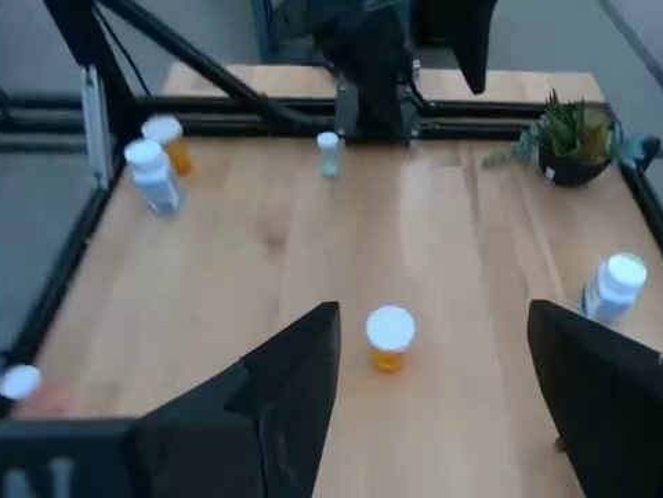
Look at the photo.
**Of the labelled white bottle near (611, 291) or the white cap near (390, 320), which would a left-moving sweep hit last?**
The white cap.

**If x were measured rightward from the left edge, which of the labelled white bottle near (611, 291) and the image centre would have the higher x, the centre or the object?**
The object.

